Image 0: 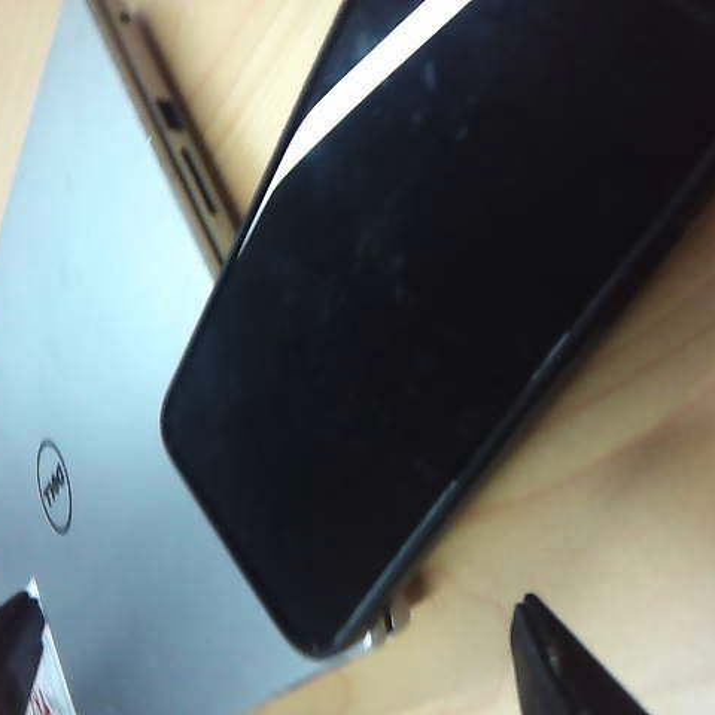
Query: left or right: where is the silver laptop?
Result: left
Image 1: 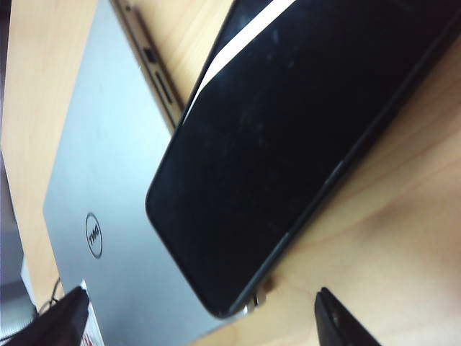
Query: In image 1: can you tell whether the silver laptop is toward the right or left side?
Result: left
